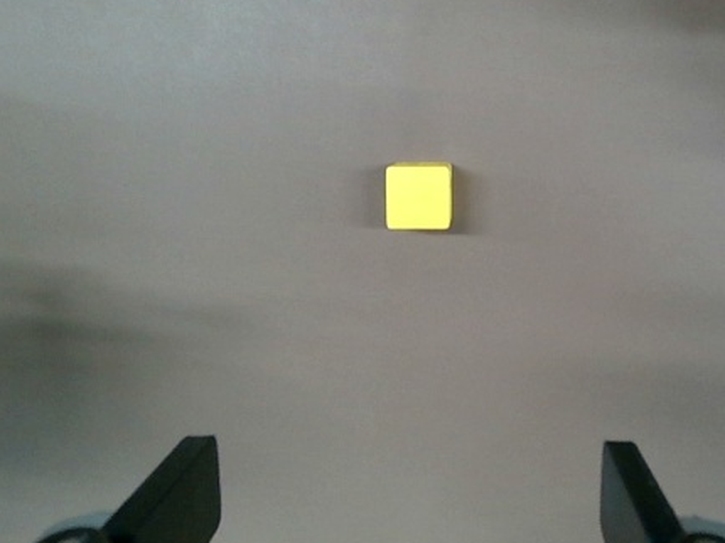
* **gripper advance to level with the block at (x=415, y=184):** 13.7 inches
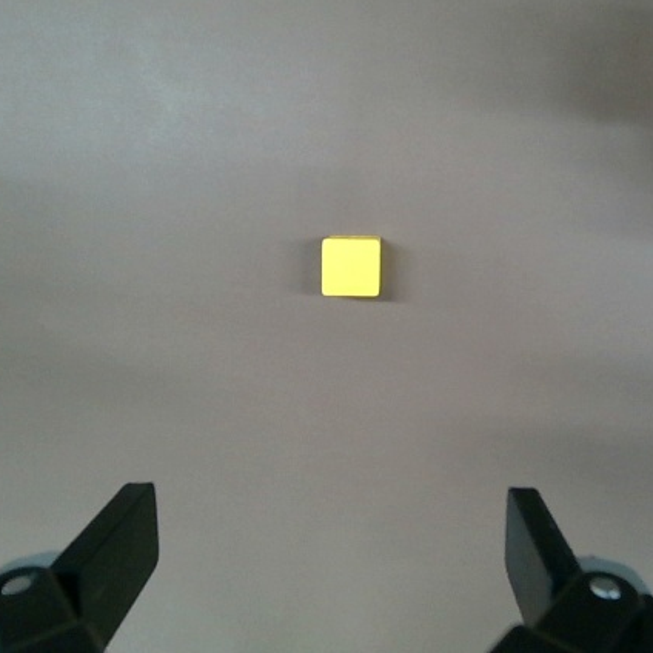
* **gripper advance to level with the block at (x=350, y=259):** 13.8 inches
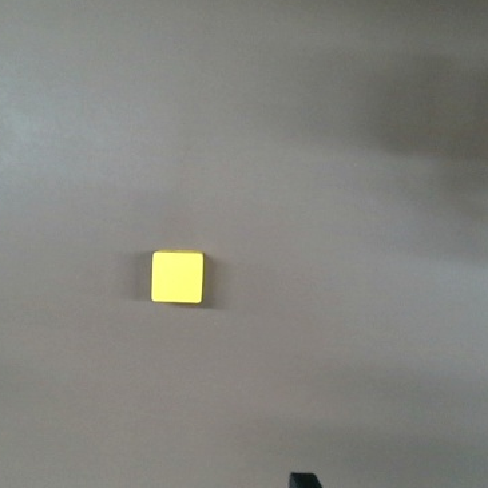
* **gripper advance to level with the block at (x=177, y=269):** 13.8 inches
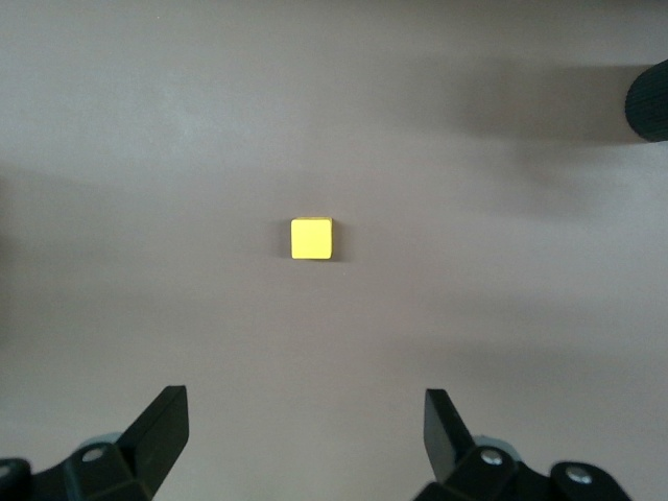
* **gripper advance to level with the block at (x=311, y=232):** 13.7 inches
